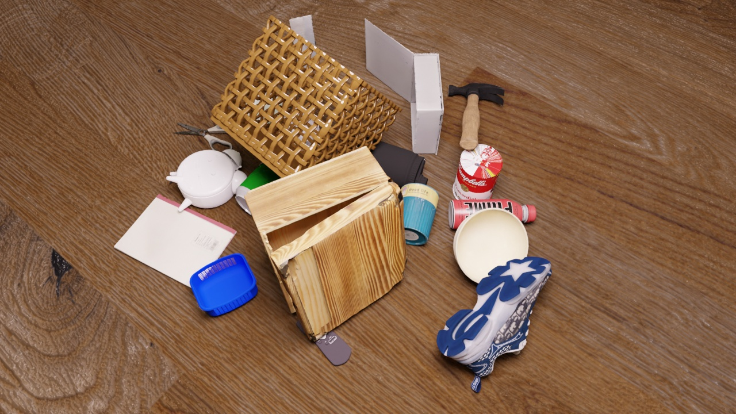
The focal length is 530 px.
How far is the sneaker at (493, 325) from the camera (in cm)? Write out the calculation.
Edges: (547, 259), (460, 363)
Real size parallel to the image plane: about 24.9 cm
Apparent size = sqrt((547 - 460)^2 + (363 - 259)^2) = 136 px
Depth = focal length * real size / apparent size = 530 * 24.9 / 136 = 97.0 cm
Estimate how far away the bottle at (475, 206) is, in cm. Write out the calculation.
Edges: (448, 214), (536, 213)
Real size parallel to the image plane: about 18.5 cm
Apparent size = sqrt((536 - 448)^2 + (214 - 213)^2) = 88 px
Depth = focal length * real size / apparent size = 530 * 18.5 / 88 = 111.4 cm
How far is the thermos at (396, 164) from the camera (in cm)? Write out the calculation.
Edges: (371, 151), (423, 168)
Real size parallel to the image plane: about 12.2 cm
Apparent size = sqrt((423 - 371)^2 + (168 - 151)^2) = 55 px
Depth = focal length * real size / apparent size = 530 * 12.2 / 55 = 117.6 cm
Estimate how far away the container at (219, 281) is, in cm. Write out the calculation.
Edges: (196, 300), (252, 271)
Real size parallel to the image plane: about 12.4 cm
Apparent size = sqrt((252 - 196)^2 + (300 - 271)^2) = 63 px
Depth = focal length * real size / apparent size = 530 * 12.4 / 63 = 104.3 cm
